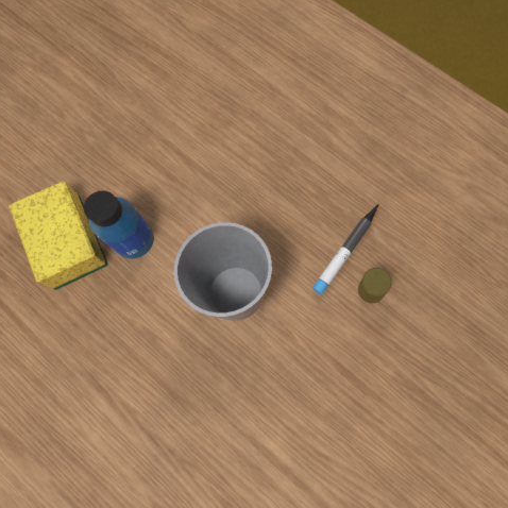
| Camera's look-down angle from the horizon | 72° |
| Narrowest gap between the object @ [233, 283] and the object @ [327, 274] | 1.9 in |
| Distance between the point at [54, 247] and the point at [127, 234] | 3.2 in |
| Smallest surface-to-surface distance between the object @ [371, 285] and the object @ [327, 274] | 1.0 in |
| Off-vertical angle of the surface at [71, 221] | 89° |
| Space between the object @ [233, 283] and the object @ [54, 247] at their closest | 4.1 in |
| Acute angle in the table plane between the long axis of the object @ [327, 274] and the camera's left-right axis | 53° |
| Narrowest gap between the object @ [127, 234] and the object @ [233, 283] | 2.6 in |
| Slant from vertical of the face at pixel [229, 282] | 90° |
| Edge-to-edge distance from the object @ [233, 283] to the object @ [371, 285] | 3.6 in |
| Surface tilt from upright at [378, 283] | 90° |
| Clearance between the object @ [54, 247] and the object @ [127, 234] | 0.5 in |
